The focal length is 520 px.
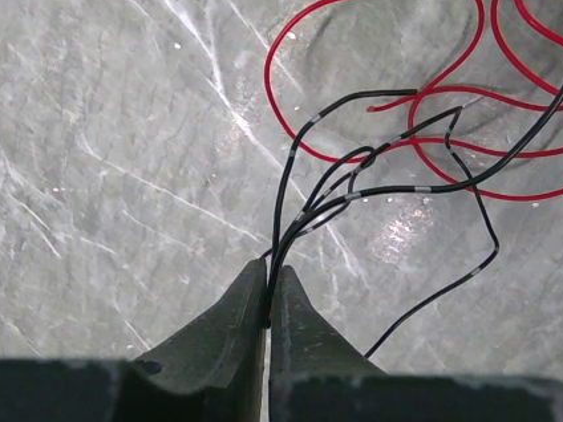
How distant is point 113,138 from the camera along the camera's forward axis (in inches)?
9.73

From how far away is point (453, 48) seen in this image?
19.8 cm

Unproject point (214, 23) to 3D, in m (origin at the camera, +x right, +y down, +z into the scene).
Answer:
(-0.028, -0.078, 0.216)

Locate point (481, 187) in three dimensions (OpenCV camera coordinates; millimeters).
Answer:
(84, -10, 216)

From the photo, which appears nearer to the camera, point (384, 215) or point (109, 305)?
point (384, 215)

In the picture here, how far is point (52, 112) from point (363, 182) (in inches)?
5.94

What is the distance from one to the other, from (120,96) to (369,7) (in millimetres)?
117

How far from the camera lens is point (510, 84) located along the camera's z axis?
0.651ft

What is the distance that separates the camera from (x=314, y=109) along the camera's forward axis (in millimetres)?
220

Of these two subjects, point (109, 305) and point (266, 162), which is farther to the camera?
point (109, 305)

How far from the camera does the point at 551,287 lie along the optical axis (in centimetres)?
22.5

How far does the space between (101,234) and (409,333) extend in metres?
0.16

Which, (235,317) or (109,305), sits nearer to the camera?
(235,317)

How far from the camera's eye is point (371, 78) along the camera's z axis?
210 mm

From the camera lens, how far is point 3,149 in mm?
264

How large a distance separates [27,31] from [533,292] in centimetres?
25.6

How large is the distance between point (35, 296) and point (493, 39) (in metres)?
0.27

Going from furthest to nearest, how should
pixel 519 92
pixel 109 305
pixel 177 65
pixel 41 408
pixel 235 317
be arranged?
pixel 109 305 → pixel 177 65 → pixel 519 92 → pixel 235 317 → pixel 41 408

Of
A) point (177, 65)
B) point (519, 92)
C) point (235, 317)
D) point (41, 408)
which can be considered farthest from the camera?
point (177, 65)

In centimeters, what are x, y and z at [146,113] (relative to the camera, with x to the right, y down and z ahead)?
(-6.1, -4.5, 23.9)

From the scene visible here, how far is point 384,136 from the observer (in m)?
0.22

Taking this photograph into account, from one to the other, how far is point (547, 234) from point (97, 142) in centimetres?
20.8

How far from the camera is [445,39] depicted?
0.20m
